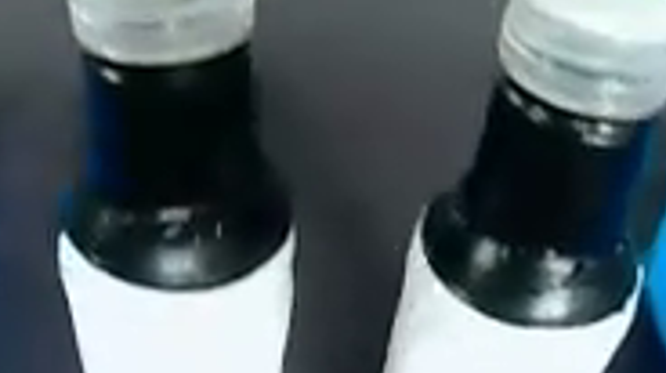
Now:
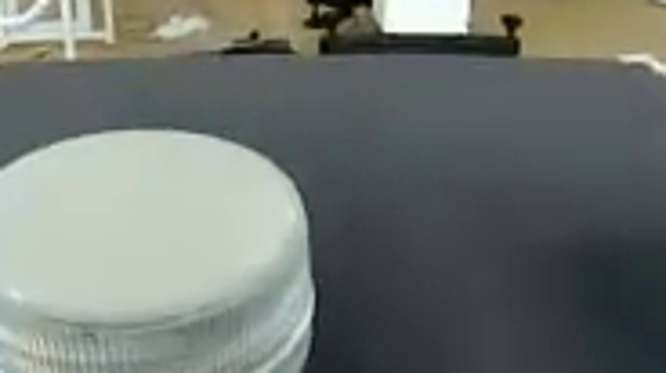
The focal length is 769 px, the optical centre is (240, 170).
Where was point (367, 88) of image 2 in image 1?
out of view
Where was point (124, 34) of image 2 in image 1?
out of view
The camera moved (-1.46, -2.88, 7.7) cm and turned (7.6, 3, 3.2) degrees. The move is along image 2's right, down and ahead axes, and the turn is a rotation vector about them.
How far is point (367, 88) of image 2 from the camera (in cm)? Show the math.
Match in image 1: out of view, so can't triangulate
Estimated depth ≈ 60.0 cm
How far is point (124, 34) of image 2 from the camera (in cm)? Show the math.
Match in image 1: out of view, so can't triangulate
Estimated depth ≈ 297.6 cm
